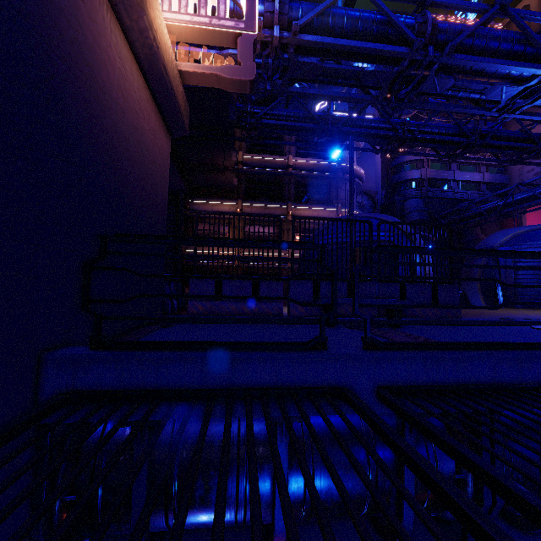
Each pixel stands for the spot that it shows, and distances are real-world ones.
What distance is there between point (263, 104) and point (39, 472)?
1293 inches

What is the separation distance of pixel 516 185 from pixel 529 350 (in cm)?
2852

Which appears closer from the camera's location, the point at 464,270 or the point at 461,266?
the point at 461,266

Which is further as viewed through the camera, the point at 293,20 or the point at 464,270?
the point at 464,270

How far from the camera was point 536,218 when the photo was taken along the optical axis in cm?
3425

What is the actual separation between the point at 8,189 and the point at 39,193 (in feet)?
1.17

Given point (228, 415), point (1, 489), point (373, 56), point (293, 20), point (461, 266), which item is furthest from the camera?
point (373, 56)

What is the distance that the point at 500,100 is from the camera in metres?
10.7

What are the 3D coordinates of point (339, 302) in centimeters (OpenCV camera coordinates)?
(159, 73, 625)

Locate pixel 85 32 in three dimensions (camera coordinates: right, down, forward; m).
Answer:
(-2.24, -2.88, 3.28)

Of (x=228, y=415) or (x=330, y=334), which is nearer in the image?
(x=228, y=415)

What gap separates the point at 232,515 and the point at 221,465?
2229mm

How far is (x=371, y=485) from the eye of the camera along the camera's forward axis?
1.52 m

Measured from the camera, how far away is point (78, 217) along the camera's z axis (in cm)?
324

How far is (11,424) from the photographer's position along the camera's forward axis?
2.03 metres

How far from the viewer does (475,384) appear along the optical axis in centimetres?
317

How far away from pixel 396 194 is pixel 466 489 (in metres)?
46.3

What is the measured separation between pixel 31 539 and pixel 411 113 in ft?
161

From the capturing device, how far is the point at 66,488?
1.46m

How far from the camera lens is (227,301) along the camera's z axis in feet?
23.7

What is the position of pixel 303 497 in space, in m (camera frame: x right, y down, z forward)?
(0.39, 2.67, 3.19)

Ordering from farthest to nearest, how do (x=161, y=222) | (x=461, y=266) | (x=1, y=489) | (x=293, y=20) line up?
(x=293, y=20)
(x=161, y=222)
(x=461, y=266)
(x=1, y=489)

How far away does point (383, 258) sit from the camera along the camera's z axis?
44.7 feet
